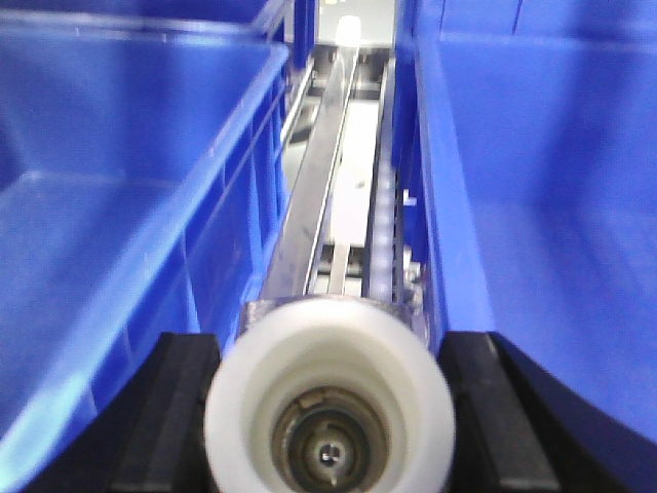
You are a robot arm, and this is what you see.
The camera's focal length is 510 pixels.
Pixel (x=282, y=401) or pixel (x=612, y=153): which one is nearer the camera? Tell me briefly.
Answer:
Pixel (x=282, y=401) is the nearer one.
What's the camera depth reading for pixel (x=219, y=245)? Report lengths in inches. Tell me briefly.
Answer:
Approximately 13.0 in.
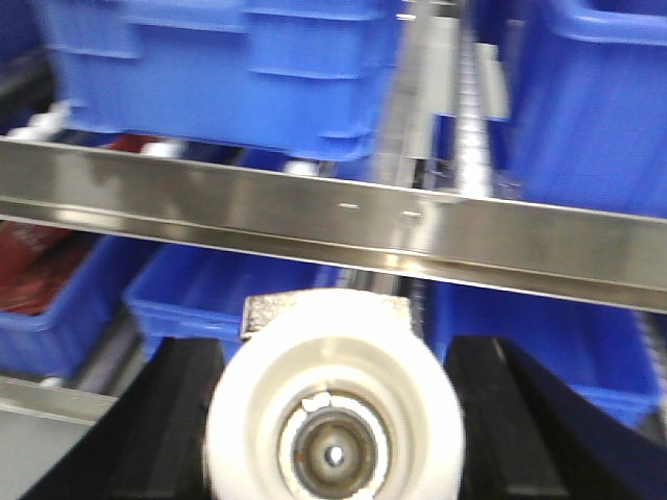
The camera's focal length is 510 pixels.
Pixel (x=161, y=264) or pixel (x=330, y=392): which one is nearer the camera? Tell me briefly.
Answer:
Pixel (x=330, y=392) is the nearer one.
What's the camera depth reading for pixel (x=89, y=319)? Report lengths in inches. Tell me briefly.
Answer:
Approximately 39.2 in.
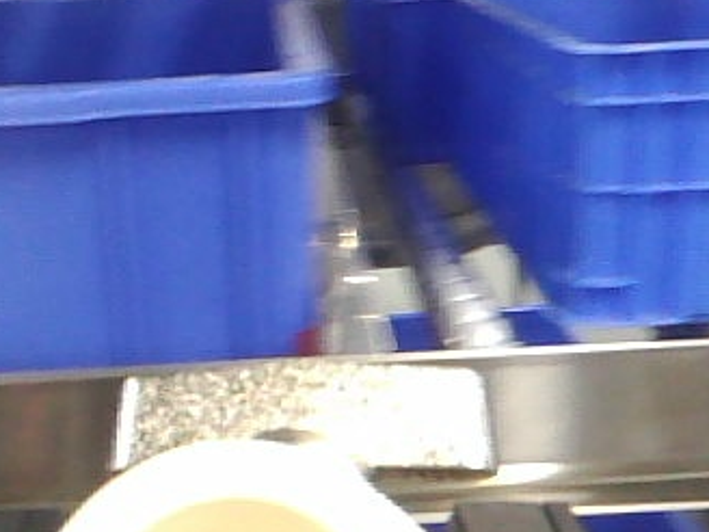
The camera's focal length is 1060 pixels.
Pixel (x=245, y=388) or pixel (x=511, y=394): which one is nearer the camera? Tell me briefly.
Answer:
Pixel (x=245, y=388) is the nearer one.
What's the camera depth reading for pixel (x=191, y=388)? Report lengths in inches. Tell me briefly.
Answer:
Approximately 17.1 in.
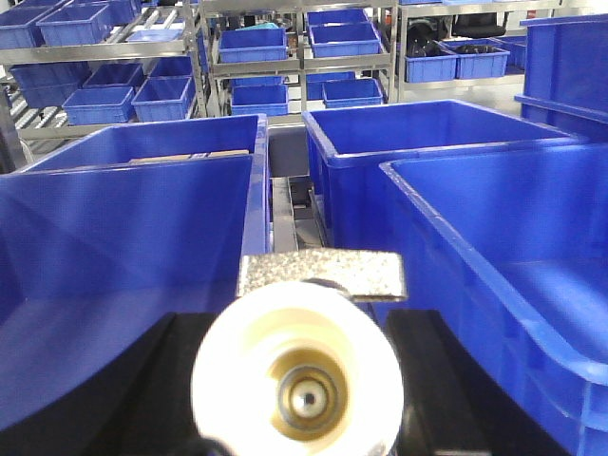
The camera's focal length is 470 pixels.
Pixel (x=468, y=397) or pixel (x=87, y=243): which one is nearer the camera? Tell me briefly.
Answer:
Pixel (x=468, y=397) is the nearer one.
What's the camera depth reading for pixel (x=336, y=156)? Report lengths in inches. Tell me briefly.
Answer:
Approximately 23.6 in.
